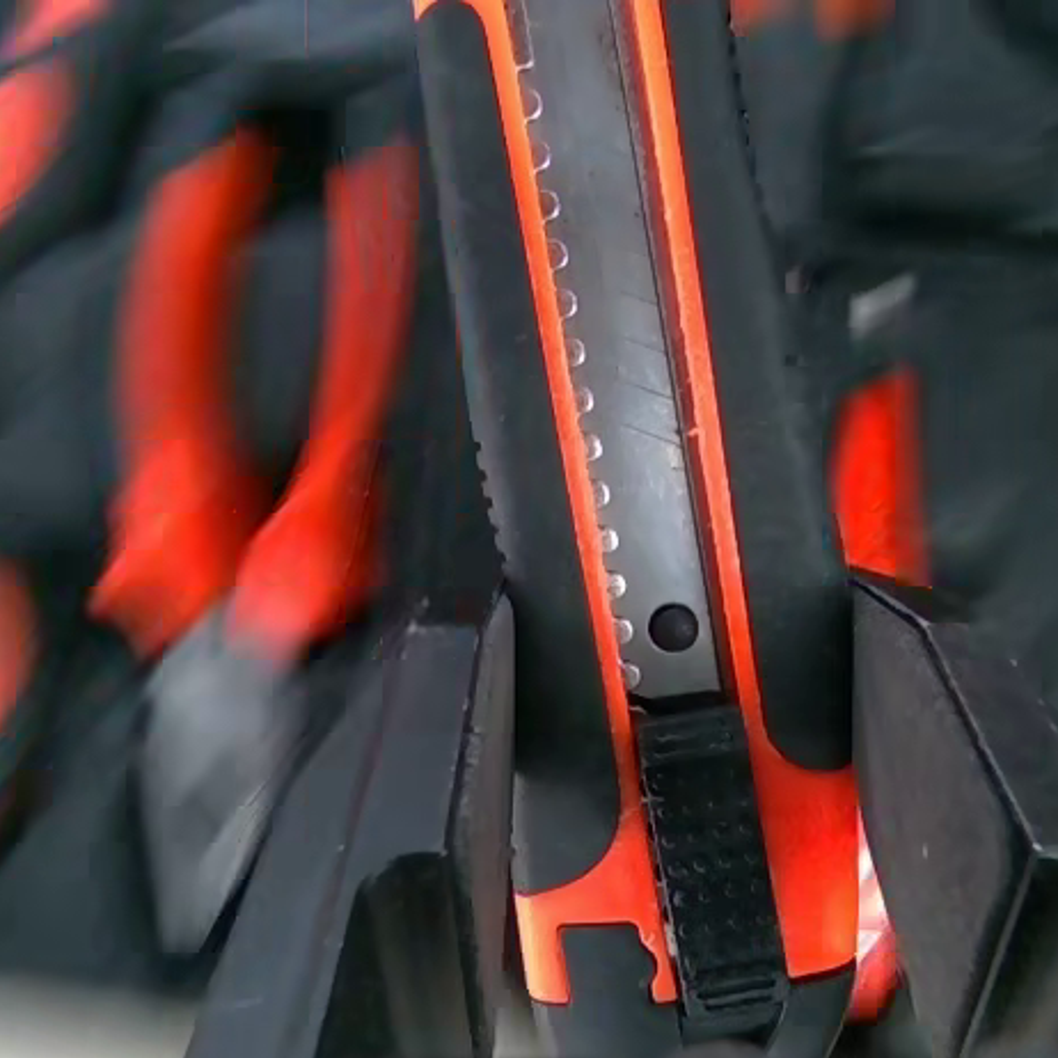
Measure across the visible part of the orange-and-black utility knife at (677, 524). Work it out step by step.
Real span: about 3.5 cm
Edge pixels: (502, 545), (830, 507)
Apparent span = sqrt((830 - 502)^2 + (545 - 507)^2) = 330 px
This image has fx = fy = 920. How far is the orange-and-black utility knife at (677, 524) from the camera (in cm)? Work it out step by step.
Distance = focal length * real span / apparent span = 920 * 3.5 / 330 = 9.8 cm
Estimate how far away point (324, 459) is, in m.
0.154
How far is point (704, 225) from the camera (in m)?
0.098
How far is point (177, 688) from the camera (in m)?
0.148
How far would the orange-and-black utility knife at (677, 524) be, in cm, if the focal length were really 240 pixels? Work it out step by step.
Distance = focal length * real span / apparent span = 240 * 3.5 / 330 = 2.5 cm
